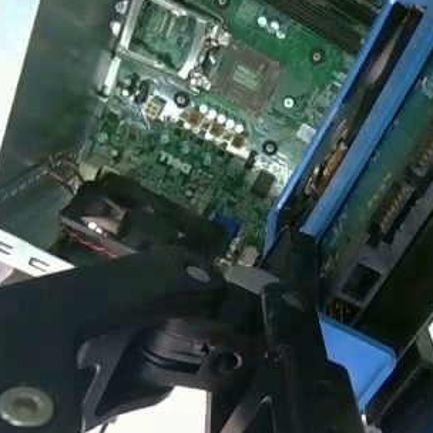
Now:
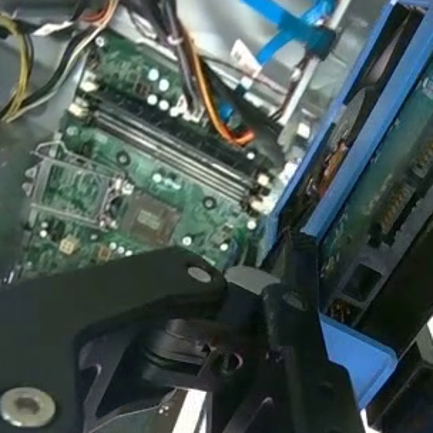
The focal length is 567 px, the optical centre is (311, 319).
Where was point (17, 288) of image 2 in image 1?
on the gripper
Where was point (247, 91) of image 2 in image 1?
out of view
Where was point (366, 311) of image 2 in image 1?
moved
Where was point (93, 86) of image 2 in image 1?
out of view
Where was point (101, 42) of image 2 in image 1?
out of view
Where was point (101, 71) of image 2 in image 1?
out of view
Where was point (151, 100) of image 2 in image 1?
out of view
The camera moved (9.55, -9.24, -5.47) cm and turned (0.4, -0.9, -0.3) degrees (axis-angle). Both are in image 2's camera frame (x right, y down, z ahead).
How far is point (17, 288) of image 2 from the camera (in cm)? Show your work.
Match in image 1: it moves with the camera, so can't triangulate
Depth ≈ 8.6 cm
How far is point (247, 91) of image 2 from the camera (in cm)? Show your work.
Match in image 1: out of view, so can't triangulate
Depth ≈ 38.2 cm
